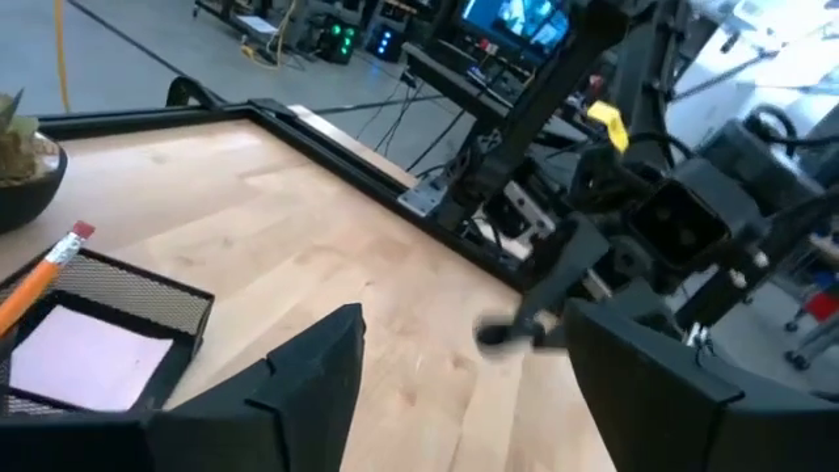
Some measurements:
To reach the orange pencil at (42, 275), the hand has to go left.
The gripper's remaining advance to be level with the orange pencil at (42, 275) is 6.2 cm.
